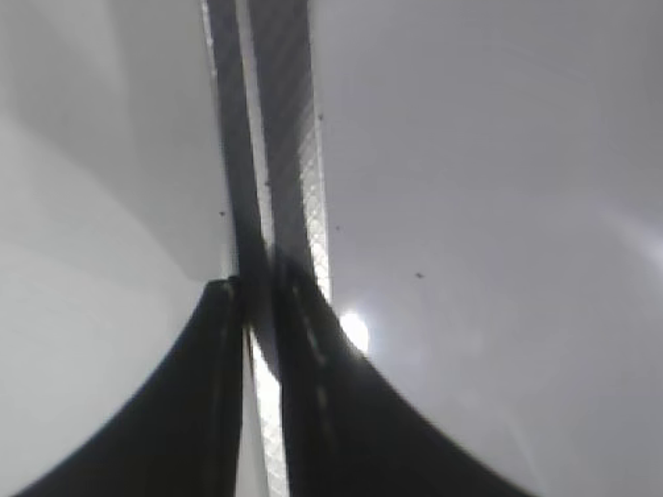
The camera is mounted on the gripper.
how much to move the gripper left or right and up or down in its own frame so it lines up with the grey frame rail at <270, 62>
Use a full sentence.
Aligning the claw with the grey frame rail at <270, 62> in gripper coordinates takes 0.001 m right and 0.050 m up.

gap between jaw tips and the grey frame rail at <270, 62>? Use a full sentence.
The straight-line distance between the gripper tips and the grey frame rail at <270, 62> is 0.053 m.

